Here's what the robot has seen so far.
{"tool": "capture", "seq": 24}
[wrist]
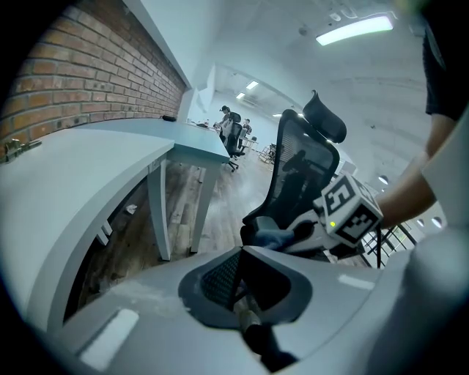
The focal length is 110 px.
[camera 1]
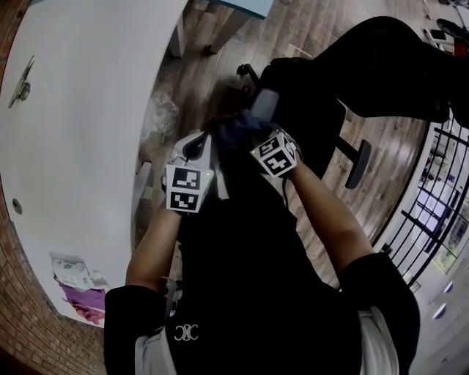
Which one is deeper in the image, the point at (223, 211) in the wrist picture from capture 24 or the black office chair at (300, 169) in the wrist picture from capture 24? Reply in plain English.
The point at (223, 211) in the wrist picture from capture 24 is farther.
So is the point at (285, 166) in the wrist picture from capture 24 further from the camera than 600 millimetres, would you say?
No.
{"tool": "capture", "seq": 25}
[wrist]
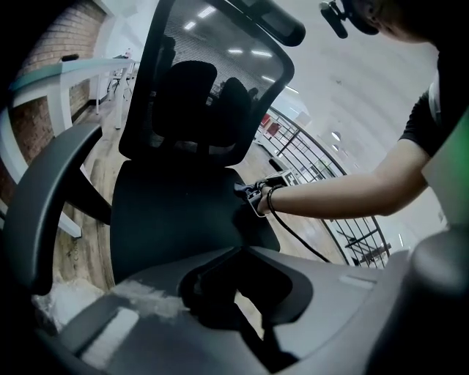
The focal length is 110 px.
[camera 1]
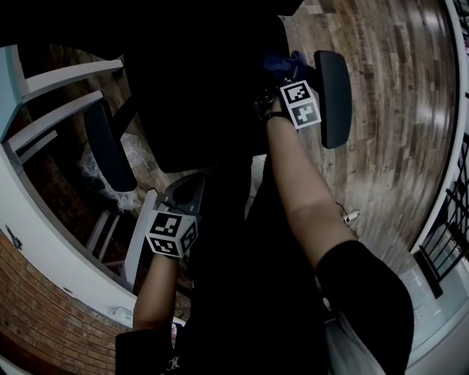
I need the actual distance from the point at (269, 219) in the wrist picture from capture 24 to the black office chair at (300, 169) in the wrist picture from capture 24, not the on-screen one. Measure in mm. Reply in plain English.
My estimate is 313 millimetres.
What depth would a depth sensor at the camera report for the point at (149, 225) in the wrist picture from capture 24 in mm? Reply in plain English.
Maybe 771 millimetres.
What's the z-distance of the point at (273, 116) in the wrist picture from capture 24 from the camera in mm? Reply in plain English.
Depth: 4336 millimetres.
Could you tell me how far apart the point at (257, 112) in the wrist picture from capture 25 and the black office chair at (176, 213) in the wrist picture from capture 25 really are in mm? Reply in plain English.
Just about 458 millimetres.
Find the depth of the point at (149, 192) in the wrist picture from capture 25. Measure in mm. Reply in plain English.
It's 254 millimetres away.
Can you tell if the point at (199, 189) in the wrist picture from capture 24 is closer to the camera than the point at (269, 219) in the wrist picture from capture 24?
No.
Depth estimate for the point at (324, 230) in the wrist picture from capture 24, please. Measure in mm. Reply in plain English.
Somewhere near 160 millimetres.
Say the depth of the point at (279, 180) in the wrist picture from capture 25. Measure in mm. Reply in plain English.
It's about 321 millimetres away.
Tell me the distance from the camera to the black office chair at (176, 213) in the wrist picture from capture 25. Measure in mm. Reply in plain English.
Around 269 millimetres.
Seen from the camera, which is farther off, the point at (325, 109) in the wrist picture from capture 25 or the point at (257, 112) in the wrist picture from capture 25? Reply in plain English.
I think the point at (325, 109) in the wrist picture from capture 25.
